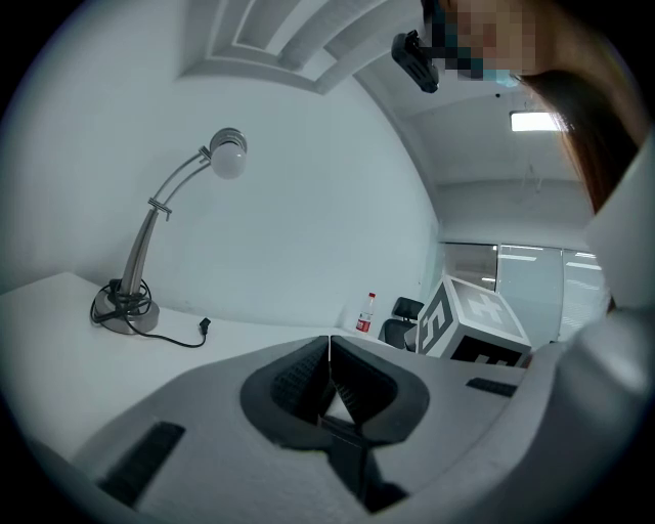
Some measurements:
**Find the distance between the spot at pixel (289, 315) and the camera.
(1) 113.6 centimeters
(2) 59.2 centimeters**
(2) 59.2 centimeters

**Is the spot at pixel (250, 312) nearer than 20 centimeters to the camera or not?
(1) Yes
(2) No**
(2) No

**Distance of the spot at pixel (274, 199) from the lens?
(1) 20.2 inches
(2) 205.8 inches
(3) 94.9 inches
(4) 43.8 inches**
(1) 20.2 inches

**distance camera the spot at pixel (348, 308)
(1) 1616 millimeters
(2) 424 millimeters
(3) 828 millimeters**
(3) 828 millimeters

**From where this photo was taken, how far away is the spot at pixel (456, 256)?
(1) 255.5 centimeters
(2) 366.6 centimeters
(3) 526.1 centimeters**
(1) 255.5 centimeters

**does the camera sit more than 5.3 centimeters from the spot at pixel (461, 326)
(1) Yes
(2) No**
(1) Yes

